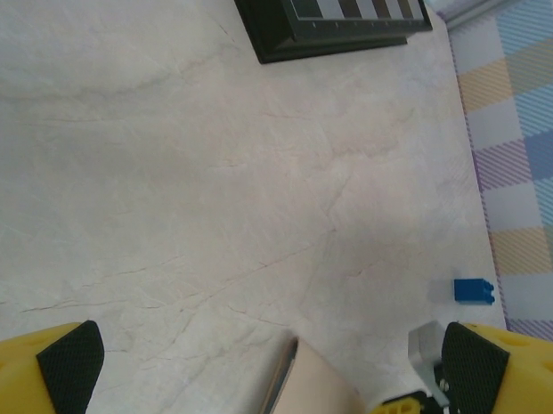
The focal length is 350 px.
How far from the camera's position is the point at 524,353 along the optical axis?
7.2 cm

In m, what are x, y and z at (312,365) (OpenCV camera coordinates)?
(0.029, 0.129, 0.283)

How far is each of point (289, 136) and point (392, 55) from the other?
0.968 feet

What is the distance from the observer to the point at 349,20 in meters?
0.351

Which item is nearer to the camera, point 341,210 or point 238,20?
point 238,20

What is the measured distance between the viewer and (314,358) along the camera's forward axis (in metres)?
0.286

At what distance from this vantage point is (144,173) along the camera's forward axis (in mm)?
214

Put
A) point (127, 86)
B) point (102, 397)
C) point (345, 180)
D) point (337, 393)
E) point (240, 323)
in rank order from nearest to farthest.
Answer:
point (102, 397), point (127, 86), point (240, 323), point (337, 393), point (345, 180)

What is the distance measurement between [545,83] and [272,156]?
26.25 inches

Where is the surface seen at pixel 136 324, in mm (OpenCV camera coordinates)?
(-79, 66, 194)

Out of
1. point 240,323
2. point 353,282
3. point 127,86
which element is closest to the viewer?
point 127,86

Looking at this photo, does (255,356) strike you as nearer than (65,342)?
No

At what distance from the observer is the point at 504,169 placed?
2.345ft

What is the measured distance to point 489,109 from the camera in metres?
0.738

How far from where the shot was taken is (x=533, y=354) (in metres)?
0.071

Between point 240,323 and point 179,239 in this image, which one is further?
point 240,323

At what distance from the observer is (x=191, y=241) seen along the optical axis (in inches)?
8.99

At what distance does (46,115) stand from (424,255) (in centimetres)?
43.6

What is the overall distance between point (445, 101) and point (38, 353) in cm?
70.8

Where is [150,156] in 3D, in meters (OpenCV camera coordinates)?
(-0.080, -0.032, 0.219)

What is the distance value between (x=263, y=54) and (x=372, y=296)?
0.843 ft

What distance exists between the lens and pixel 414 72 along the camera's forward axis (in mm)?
558

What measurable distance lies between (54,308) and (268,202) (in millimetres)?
163
